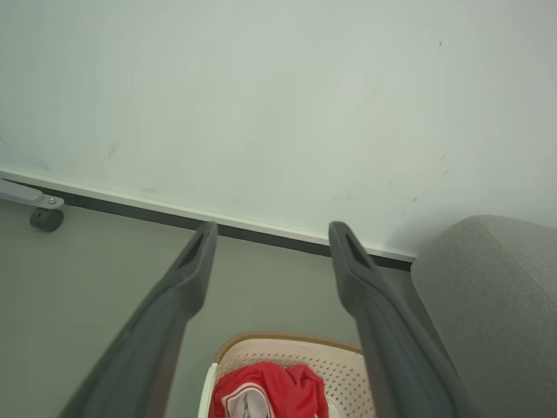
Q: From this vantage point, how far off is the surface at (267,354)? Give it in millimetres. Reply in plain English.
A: 466 mm.
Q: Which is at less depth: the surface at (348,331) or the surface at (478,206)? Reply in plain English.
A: The surface at (348,331), it seems.
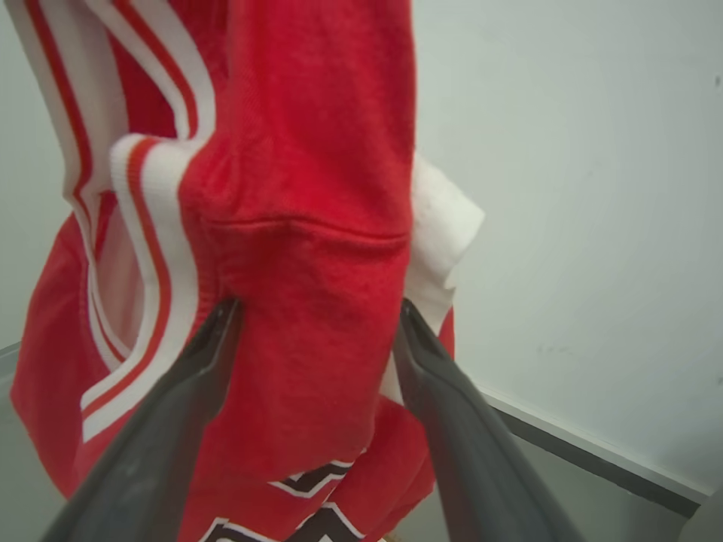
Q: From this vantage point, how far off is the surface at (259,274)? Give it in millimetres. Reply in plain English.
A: 107 mm.
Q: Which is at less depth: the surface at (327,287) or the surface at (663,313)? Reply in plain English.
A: The surface at (327,287), it seems.
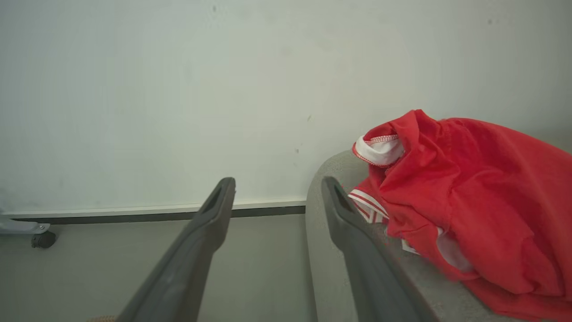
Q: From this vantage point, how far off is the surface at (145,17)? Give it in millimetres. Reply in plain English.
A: 410 mm.
